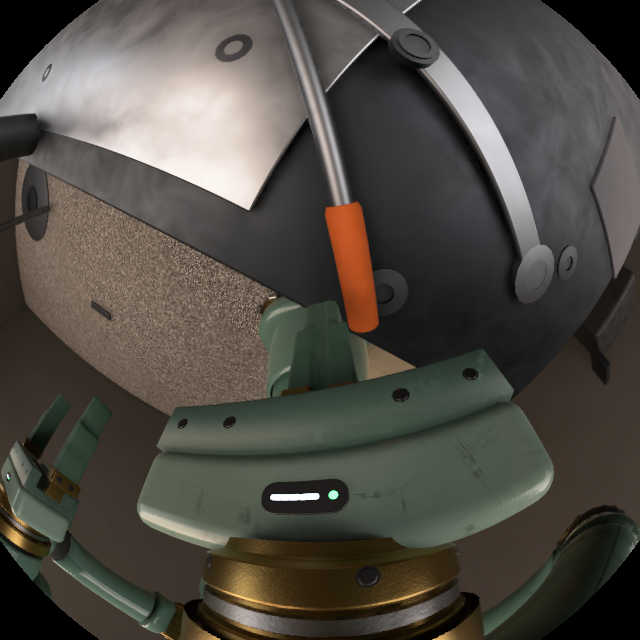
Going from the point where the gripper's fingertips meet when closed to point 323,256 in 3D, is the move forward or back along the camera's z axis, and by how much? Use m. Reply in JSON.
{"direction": "forward", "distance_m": 0.033}

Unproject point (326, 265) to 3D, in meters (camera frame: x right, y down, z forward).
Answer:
(0.005, -0.045, 0.189)

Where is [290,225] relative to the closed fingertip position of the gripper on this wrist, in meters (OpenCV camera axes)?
(-0.026, -0.071, 0.019)

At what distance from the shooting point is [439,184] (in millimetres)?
147

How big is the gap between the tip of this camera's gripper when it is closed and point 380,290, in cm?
7.3

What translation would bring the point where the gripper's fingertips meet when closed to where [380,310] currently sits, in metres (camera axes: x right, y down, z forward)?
(0.052, -0.006, 0.054)

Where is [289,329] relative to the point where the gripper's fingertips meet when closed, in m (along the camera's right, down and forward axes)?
(-0.100, 0.033, 0.586)

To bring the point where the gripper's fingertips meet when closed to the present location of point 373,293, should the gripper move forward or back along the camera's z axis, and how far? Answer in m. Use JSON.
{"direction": "forward", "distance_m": 0.023}

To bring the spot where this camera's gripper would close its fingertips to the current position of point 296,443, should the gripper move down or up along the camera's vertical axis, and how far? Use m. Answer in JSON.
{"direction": "down", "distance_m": 0.033}

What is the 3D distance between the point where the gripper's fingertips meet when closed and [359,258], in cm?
4.6

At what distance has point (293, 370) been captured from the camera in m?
0.097

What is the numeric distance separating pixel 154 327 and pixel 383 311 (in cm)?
150.3

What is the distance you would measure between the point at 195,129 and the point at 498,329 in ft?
1.168

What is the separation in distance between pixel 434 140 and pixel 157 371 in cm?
193.7

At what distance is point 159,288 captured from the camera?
1.081 metres

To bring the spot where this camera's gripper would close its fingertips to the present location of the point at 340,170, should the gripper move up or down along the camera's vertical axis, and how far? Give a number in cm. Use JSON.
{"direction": "up", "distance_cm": 9.2}

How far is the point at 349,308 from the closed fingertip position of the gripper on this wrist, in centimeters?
3.6

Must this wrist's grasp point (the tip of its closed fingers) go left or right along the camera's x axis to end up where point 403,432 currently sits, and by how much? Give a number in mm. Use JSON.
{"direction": "right", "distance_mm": 17}

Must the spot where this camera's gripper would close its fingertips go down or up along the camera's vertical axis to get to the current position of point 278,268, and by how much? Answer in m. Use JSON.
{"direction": "up", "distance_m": 0.040}

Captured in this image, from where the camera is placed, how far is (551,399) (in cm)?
98.6
